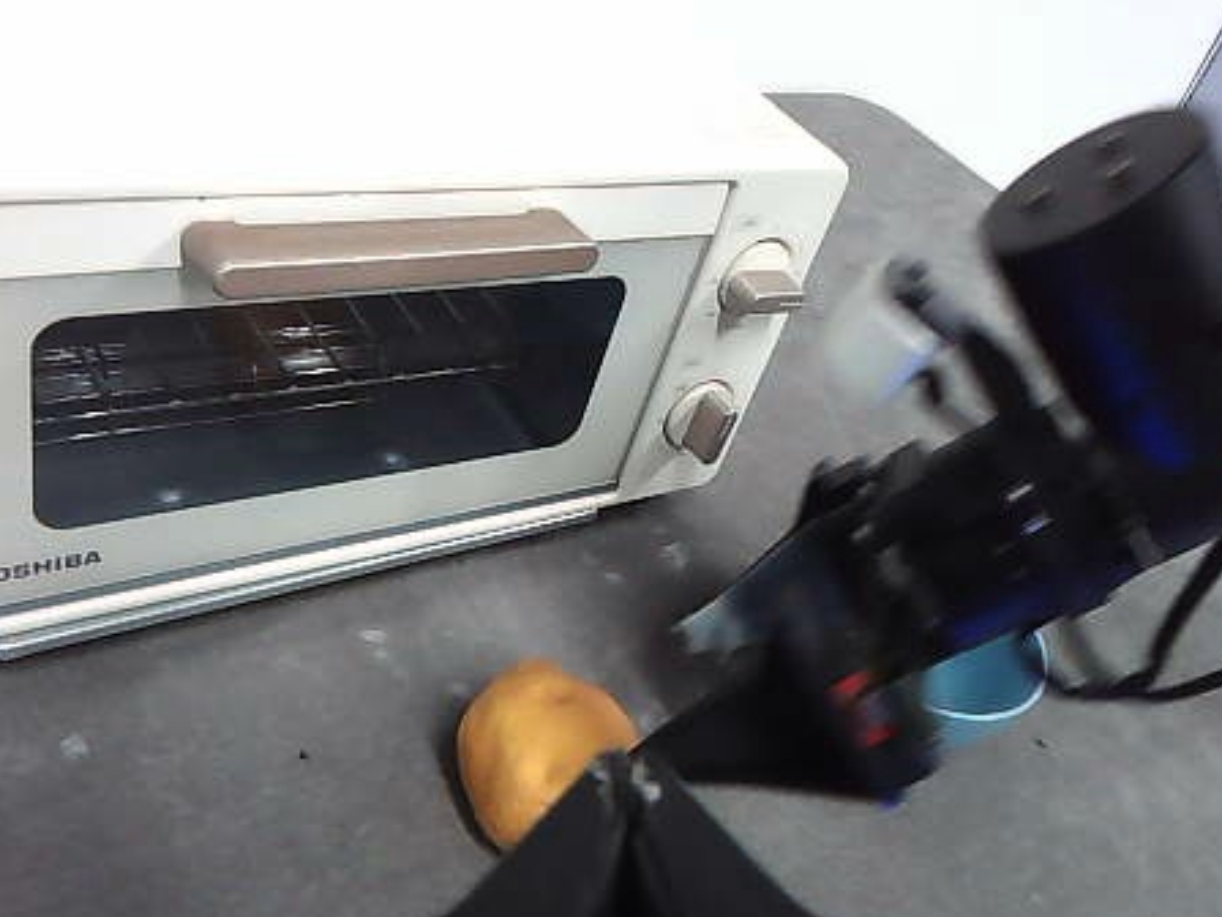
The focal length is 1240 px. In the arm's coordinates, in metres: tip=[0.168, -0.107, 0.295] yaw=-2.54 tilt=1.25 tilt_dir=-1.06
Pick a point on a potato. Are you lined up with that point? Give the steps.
Potato: pixel (541, 749)
Spot straight below the gripper: below the picture
Gap right in the picture ≈ 0.032 m
Gap up in the picture ≈ 0.218 m
Picture right, in the arm's axes = (cos(yaw), sin(yaw)) = (cos(-2.54), sin(-2.54)) = (-0.824, -0.566)
Picture up, in the arm's axes = (-sin(yaw), cos(yaw)) = (0.566, -0.824)
Move = gap right × picture right + gap up × picture up = 0.032 × (-0.824, -0.566) + 0.218 × (0.566, -0.824) = (0.097, -0.198) m
Goal = tip + move = (0.168, -0.107) + (0.097, -0.198) = (0.265, -0.305) m
Distance to move = √(0.097² + (-0.198)²) = 0.220 m
Lined up (within 0.02 m)? 0.220 ≥ 0.02, so no
